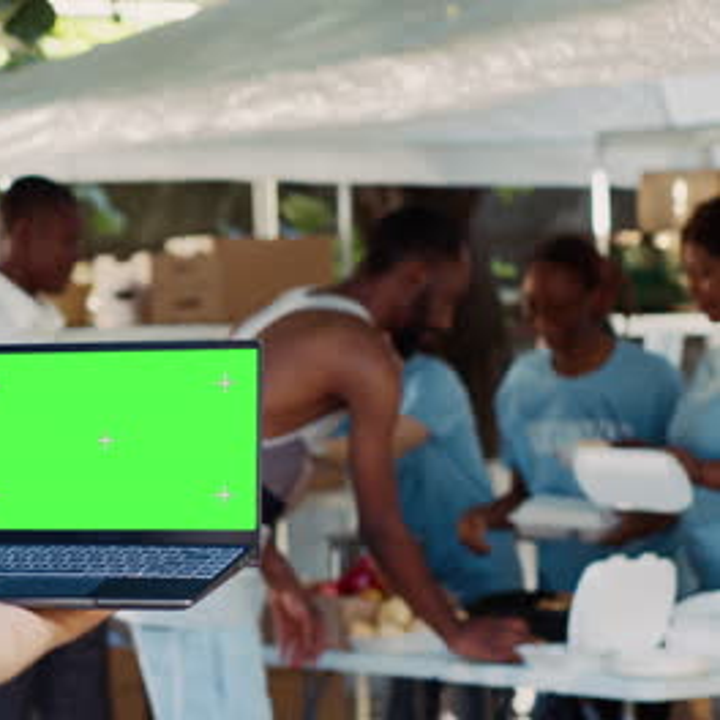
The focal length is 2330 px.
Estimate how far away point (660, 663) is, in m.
4.484
